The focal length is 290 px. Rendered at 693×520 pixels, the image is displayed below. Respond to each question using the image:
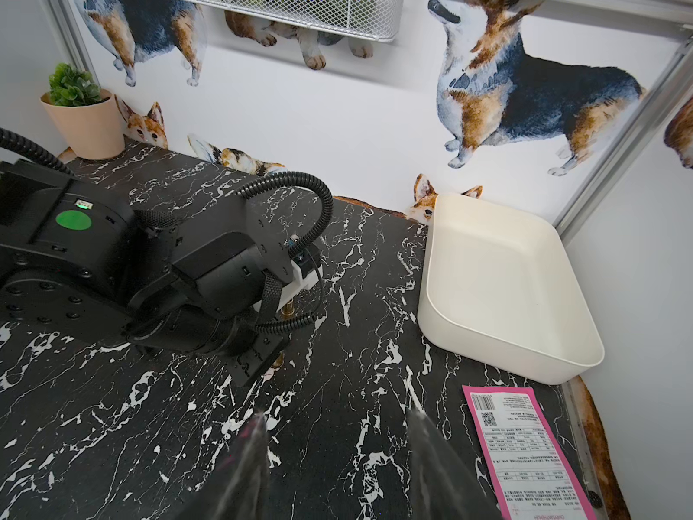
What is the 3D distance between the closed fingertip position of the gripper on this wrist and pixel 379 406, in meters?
0.329

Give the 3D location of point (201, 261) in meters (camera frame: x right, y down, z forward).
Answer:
(-0.094, 0.001, 0.186)

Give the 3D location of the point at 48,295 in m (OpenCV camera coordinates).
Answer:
(-0.151, 0.017, 0.144)

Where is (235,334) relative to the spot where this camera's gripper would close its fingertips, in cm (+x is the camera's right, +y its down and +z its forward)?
(-9.7, 1.0, 16.0)

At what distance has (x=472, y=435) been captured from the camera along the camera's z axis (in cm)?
38.3

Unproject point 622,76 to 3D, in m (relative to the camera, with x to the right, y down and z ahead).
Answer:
(0.448, -0.278, 0.484)

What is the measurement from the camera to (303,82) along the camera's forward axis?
614 millimetres

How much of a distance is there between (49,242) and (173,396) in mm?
284

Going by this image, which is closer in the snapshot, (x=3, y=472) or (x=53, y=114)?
(x=3, y=472)

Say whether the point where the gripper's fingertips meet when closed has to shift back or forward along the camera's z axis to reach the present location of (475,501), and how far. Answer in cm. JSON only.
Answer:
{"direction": "back", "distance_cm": 3.3}

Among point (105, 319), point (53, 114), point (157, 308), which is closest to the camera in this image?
point (105, 319)

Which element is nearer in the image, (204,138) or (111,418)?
(111,418)

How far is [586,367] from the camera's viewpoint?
1.285 ft

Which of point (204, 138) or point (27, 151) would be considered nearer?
point (27, 151)

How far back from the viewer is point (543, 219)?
626mm

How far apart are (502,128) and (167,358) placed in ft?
2.231

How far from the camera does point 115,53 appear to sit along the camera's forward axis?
2.234 feet

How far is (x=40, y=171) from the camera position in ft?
0.576

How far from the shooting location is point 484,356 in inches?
17.25

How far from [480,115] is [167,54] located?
2.266ft

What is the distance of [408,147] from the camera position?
2.084ft

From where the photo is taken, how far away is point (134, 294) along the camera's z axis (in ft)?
0.599

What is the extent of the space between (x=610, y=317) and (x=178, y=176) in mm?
904

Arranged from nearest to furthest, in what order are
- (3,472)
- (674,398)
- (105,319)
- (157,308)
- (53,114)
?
(105,319)
(157,308)
(3,472)
(674,398)
(53,114)

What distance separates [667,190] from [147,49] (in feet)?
3.314

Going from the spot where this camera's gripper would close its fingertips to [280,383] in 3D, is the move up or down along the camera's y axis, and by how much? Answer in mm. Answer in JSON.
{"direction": "down", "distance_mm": 106}

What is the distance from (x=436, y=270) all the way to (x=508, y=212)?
0.717 ft
